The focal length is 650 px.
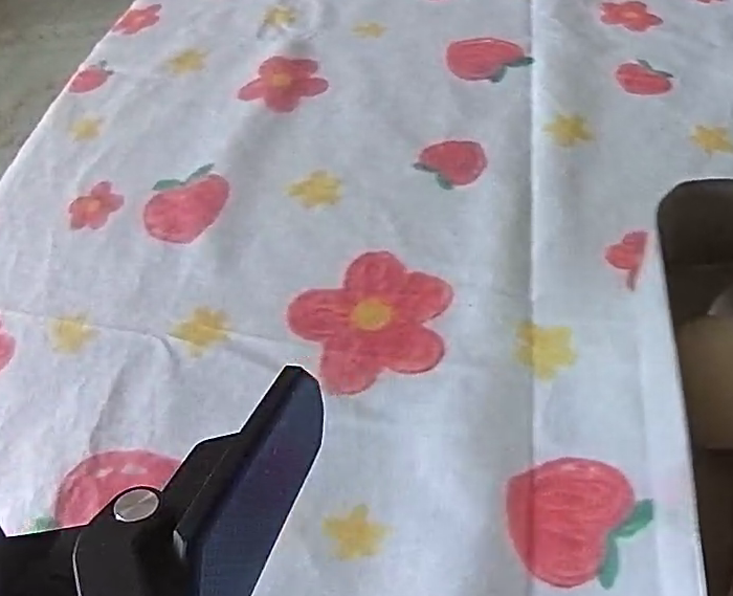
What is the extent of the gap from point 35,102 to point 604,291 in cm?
41.2

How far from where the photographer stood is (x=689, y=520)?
155mm

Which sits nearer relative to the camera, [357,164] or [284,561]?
[284,561]

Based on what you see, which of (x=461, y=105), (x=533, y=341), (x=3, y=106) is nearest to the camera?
(x=533, y=341)

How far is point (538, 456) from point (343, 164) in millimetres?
180

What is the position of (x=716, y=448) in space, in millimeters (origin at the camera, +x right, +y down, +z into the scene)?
(124, 60, 208)

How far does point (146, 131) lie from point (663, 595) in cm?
36.1

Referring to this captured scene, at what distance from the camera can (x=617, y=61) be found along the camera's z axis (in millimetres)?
358

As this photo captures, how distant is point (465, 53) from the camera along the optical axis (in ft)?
1.245

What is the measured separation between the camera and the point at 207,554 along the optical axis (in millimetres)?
82

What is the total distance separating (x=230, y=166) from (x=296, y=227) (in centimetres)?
6.4

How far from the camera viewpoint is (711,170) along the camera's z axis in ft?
0.963

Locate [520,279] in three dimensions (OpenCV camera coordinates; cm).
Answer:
(6.7, -0.8, 27.4)

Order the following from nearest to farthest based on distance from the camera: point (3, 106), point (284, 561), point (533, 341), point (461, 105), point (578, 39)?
point (284, 561) < point (533, 341) < point (461, 105) < point (578, 39) < point (3, 106)

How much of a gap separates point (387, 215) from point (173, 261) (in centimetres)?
10.9

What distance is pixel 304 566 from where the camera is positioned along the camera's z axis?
0.713ft

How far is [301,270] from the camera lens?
0.967 ft

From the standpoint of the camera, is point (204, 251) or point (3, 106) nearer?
point (204, 251)

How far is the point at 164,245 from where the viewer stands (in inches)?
12.43

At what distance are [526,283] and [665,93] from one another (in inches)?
6.53

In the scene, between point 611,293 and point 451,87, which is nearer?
point 611,293

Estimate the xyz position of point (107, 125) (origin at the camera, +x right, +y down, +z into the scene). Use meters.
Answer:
(-0.174, -0.102, 0.386)

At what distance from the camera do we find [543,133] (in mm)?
325
